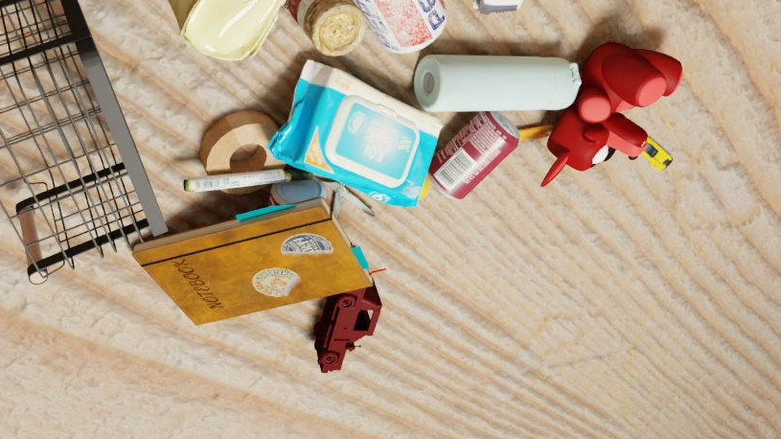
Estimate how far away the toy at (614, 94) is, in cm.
111.6
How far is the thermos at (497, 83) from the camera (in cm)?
104.1
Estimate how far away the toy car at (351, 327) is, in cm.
115.7
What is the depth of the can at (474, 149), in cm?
108.0
